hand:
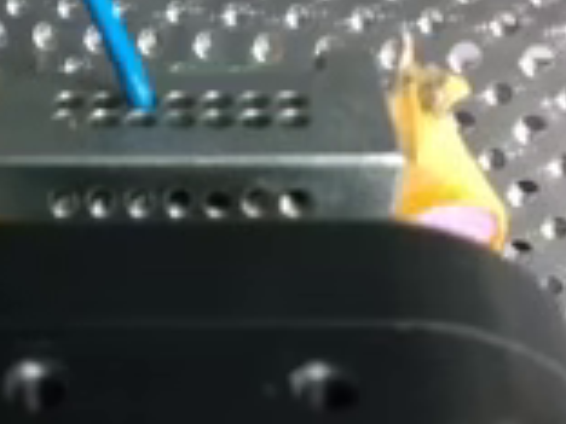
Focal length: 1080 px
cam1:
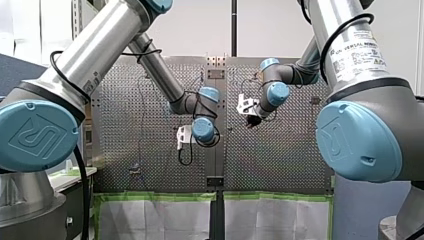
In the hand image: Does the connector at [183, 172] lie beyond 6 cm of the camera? yep
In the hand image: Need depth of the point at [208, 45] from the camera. 35.2 cm
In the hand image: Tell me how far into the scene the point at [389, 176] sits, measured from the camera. 10.6 cm
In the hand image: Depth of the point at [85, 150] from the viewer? 10.3 cm
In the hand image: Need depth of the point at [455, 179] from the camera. 11.4 cm
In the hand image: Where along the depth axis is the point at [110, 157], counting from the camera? 10.2 cm
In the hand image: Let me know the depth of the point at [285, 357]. 7.3 cm
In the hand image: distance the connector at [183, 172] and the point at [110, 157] 0.7 cm
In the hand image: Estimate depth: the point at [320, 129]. 10.9 cm
